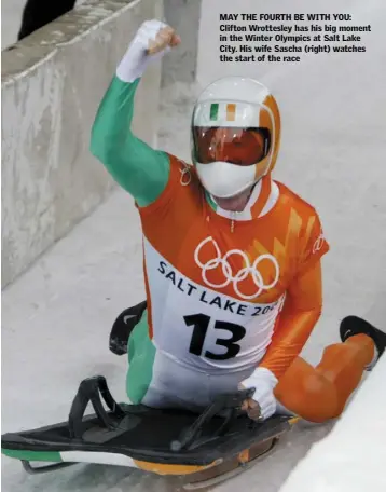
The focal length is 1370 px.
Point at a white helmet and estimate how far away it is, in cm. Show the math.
Location: (234, 135)
Edges: (223, 197), (243, 77)
Apparent size = sqrt((243 - 223)^2 + (197 - 77)^2) = 122 px
True size: about 27.0 cm
Distance = focal length * true size / apparent size = 1370 * 27.0 / 122 = 303.2 cm
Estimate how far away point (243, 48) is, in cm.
342.5
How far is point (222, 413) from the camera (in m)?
3.292
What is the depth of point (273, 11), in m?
3.559
